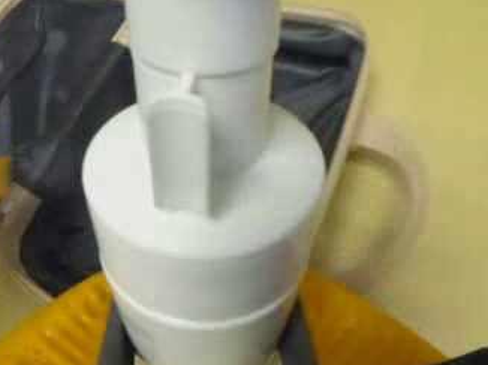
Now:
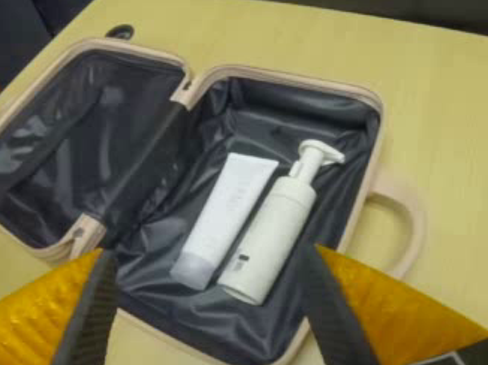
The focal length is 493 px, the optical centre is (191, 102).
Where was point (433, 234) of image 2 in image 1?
[433, 196]
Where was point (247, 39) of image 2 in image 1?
out of view
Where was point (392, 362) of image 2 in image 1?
on the gripper
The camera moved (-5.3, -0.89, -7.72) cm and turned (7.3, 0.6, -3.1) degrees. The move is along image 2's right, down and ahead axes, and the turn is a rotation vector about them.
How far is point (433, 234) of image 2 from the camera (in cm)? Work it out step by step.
Match in image 1: (433, 196)
Lens distortion: too large to triangulate
Depth ≈ 44.2 cm
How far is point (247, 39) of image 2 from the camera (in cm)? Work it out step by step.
Match in image 1: out of view, so can't triangulate
Depth ≈ 73.2 cm
